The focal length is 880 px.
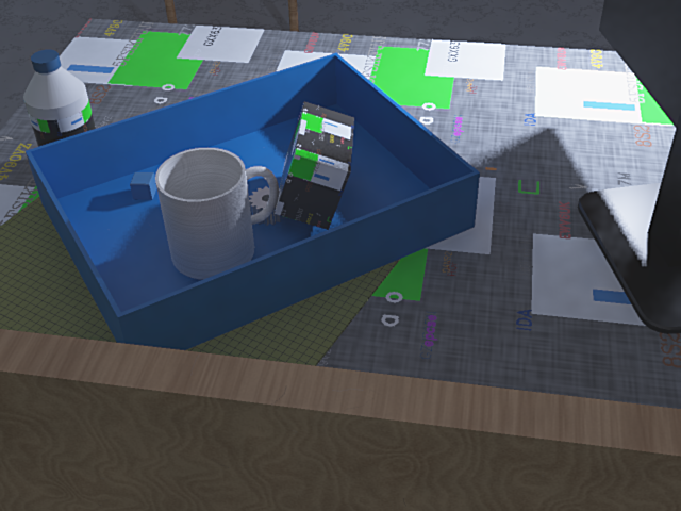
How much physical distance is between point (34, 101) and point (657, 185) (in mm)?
712

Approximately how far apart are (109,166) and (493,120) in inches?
19.07

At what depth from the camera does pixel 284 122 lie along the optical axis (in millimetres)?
1139

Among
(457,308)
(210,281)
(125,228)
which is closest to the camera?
(210,281)

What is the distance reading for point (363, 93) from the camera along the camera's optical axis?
1.091 metres

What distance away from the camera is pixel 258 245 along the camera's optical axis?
963mm

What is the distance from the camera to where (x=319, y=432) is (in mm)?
319

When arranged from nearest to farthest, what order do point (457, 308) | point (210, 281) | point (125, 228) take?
point (210, 281)
point (457, 308)
point (125, 228)

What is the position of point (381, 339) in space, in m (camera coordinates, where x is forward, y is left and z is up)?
(0.865, -0.040, -0.082)

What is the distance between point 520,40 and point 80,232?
214.0cm

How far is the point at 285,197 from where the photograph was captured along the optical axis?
0.930 meters

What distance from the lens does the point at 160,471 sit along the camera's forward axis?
0.355m

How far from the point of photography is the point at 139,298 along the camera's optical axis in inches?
35.70

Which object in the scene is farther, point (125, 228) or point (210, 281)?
point (125, 228)

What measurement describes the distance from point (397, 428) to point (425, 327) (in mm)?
569

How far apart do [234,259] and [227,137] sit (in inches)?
9.79

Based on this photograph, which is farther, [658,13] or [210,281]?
[658,13]

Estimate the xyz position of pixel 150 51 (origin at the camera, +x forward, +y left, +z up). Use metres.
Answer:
(1.295, 0.278, 0.298)

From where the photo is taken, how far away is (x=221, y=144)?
110.7 cm

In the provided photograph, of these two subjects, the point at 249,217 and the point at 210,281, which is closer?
the point at 210,281

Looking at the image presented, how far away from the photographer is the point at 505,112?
1154 millimetres

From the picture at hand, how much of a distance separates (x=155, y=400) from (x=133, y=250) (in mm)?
660

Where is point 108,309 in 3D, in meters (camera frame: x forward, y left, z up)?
(0.832, 0.218, -0.050)
